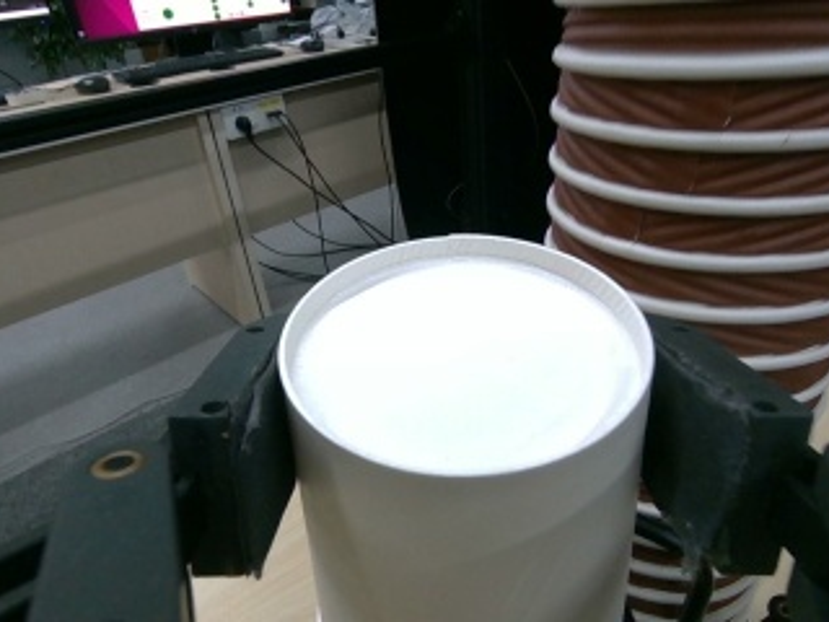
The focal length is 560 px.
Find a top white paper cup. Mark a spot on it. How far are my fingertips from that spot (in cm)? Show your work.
Where the fingertips would meet: pixel (464, 349), depth: about 11.4 cm
Top white paper cup: pixel (465, 428), depth: about 7.6 cm
Ahead = object depth - fingertip depth = 7.6 - 11.4 = -3.8 cm
Right of the fingertips: about -0.3 cm
Down from the fingertips: about 0.8 cm
Straight-line distance = sqrt(ahead^2 + right^2 + down^2) = sqrt((-3.8)^2 + (-0.3)^2 + 0.8^2) = 3.9 cm
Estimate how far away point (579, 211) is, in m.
0.150
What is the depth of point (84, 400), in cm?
154.2
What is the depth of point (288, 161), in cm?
152.6
